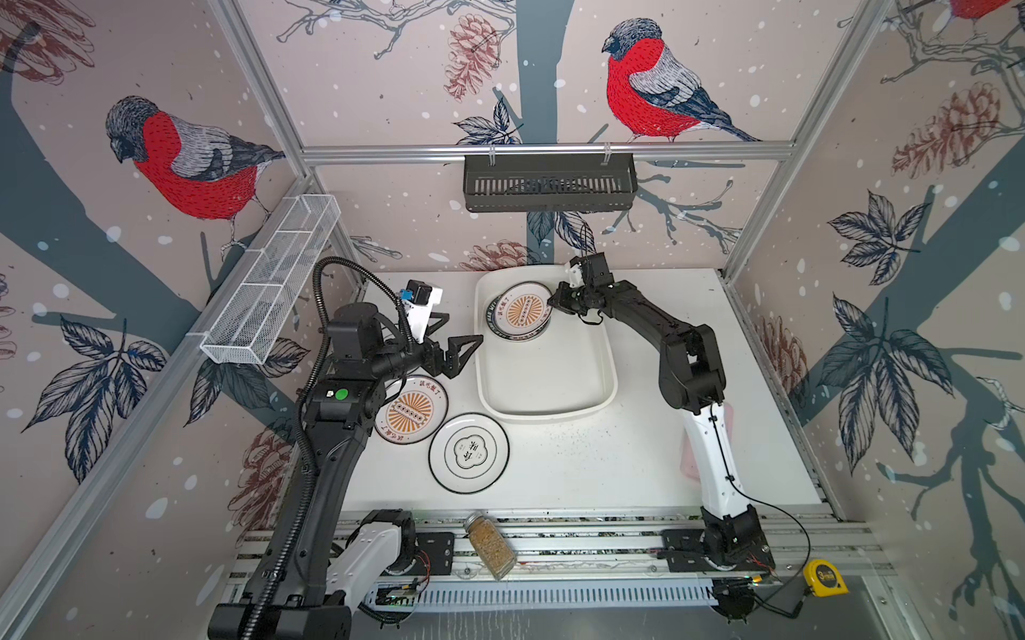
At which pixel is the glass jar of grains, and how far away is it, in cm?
(490, 540), 72.3 cm
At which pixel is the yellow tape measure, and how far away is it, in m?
(822, 578), 0.697 m
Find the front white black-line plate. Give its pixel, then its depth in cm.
(469, 453), 87.1 cm
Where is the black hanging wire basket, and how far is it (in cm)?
(507, 185), 108.0 cm
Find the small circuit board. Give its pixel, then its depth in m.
(386, 597), 0.719 m
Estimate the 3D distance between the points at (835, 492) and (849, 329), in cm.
37.3
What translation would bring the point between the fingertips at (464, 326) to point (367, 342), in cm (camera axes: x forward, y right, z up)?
-16.0, -10.9, -1.5
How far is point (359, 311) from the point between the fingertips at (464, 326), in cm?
20.1
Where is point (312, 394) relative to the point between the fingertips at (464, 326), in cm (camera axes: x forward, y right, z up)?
-20.0, -16.3, -7.8
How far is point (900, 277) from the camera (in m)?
0.681
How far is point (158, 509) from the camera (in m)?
0.603
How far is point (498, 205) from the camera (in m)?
0.931
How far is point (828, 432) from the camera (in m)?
0.866
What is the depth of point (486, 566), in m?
0.699
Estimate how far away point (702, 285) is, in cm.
121.0
